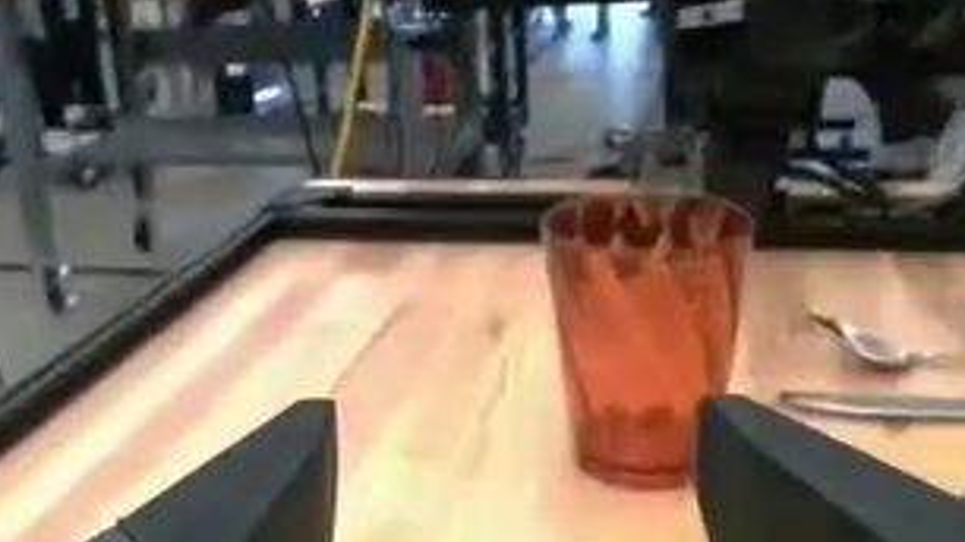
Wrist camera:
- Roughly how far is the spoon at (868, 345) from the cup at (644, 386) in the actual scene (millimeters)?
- 198mm.
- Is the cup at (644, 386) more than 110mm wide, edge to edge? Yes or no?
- No.
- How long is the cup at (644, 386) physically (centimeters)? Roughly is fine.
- 13cm.
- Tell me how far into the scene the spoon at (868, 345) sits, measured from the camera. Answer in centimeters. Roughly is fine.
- 56cm.
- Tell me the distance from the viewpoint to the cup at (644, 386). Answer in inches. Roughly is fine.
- 17in.
